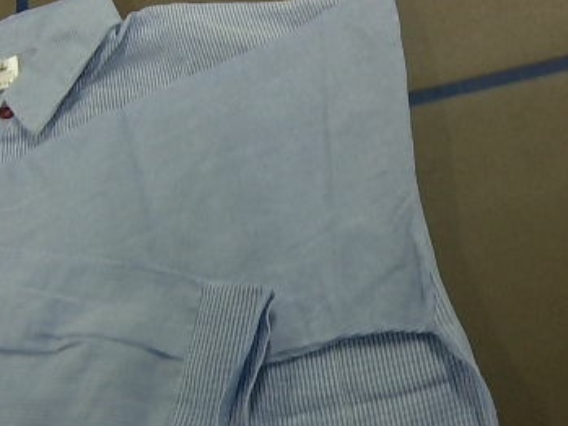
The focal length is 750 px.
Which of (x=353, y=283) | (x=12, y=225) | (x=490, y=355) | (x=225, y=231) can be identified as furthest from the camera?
(x=12, y=225)

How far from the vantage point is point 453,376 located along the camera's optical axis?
0.391 m

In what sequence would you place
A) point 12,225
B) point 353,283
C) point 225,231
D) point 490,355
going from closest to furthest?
point 490,355, point 353,283, point 225,231, point 12,225

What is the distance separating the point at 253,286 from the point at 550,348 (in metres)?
0.162

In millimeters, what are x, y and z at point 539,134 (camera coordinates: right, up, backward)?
(145, 45, -428)

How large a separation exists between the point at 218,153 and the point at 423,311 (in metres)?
0.159

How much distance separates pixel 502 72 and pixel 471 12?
0.048 meters

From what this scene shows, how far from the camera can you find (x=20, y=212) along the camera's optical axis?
19.10 inches

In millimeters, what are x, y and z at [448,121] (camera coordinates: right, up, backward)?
(97, 54, -444)

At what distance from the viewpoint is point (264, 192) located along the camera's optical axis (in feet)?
1.486

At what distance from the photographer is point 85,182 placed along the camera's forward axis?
18.81 inches

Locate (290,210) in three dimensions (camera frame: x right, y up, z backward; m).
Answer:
(0.004, 0.002, -0.445)

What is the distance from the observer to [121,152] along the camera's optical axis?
477 mm

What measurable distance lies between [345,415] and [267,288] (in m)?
0.082

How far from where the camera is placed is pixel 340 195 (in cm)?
44.1

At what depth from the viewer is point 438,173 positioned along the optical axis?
0.434m

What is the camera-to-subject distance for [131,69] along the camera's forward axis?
506 millimetres

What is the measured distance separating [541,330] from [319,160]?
0.157 meters

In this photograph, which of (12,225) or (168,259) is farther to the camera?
(12,225)

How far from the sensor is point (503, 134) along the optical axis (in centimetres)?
43.3

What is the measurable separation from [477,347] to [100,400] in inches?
8.29

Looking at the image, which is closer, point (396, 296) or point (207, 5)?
point (396, 296)

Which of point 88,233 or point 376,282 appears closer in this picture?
point 376,282
